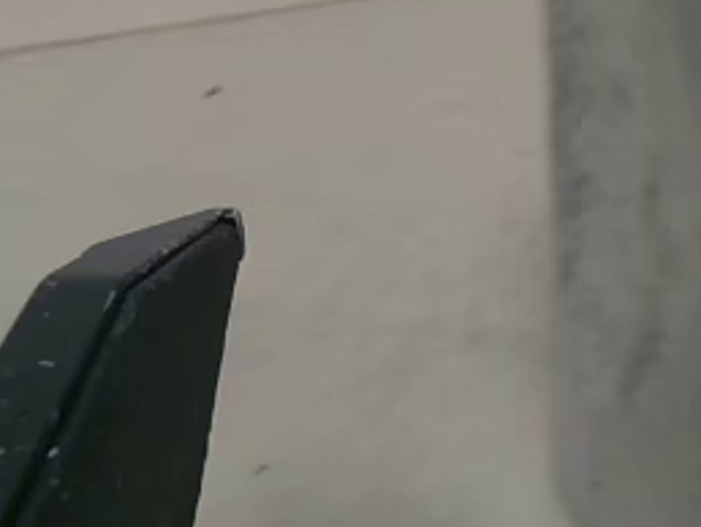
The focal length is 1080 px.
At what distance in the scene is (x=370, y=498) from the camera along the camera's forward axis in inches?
6.41

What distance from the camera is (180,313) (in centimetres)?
8.8

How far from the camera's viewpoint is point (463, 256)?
0.700ft

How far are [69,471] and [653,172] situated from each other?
0.216 ft

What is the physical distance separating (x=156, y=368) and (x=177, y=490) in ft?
0.04

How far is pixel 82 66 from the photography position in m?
0.32

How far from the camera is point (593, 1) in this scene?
105 millimetres

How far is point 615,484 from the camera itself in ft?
0.45

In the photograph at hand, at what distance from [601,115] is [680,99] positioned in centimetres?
1.1

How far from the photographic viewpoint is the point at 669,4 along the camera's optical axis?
9.7 cm

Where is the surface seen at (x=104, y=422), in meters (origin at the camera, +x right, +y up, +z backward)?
(-0.016, -0.010, -0.072)

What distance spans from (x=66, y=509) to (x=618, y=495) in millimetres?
89

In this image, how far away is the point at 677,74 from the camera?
100 millimetres

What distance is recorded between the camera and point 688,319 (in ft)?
0.37

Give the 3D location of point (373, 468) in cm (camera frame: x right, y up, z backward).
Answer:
(0.4, -3.1, -16.8)

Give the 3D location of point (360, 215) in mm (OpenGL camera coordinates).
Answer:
(3, 10, -230)
